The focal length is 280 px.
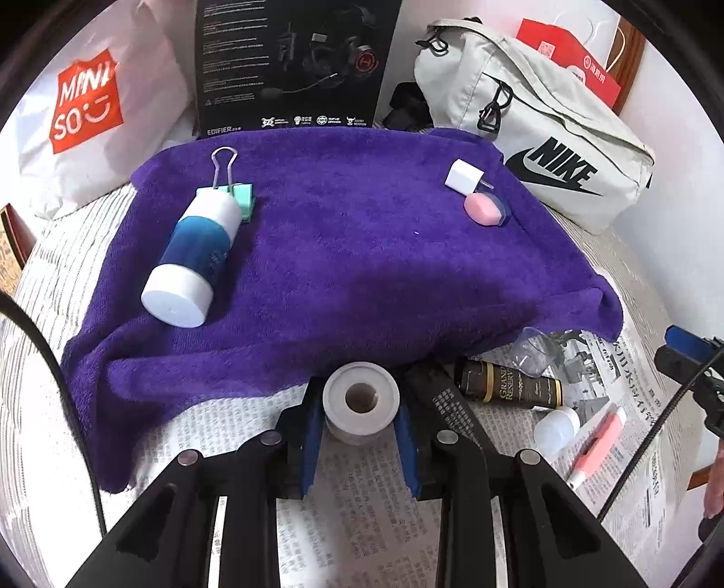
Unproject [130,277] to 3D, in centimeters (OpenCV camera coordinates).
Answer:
(-12.2, -2.0, 11.1)

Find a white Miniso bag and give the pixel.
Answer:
(86,109)

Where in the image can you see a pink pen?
(597, 443)

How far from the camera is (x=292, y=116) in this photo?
0.825 feet

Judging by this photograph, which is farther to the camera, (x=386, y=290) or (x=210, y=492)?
(x=386, y=290)

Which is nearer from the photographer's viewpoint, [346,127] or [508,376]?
[508,376]

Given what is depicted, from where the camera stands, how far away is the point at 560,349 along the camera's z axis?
16.3 centimetres

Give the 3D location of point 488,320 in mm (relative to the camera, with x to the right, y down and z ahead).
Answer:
(61, 3, 119)

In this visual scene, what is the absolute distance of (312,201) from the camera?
0.634 feet

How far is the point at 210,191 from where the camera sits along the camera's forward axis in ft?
0.450

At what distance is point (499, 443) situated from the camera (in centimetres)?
12.3

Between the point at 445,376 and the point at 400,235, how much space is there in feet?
0.341

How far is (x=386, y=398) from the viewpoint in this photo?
10.1 centimetres

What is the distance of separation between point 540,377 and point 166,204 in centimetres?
27.4

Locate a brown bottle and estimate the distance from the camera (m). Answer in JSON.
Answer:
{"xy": [512, 385], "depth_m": 0.132}

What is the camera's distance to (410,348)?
114 millimetres

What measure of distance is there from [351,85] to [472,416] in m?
0.332

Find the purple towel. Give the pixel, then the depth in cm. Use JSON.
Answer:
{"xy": [362, 253], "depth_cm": 17.1}

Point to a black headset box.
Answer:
(294, 64)

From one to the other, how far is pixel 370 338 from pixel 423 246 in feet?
0.342

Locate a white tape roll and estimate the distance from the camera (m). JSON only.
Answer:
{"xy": [361, 403], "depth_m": 0.110}

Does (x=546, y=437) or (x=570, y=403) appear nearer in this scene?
(x=546, y=437)

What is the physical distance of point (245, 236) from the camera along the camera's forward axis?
0.539ft
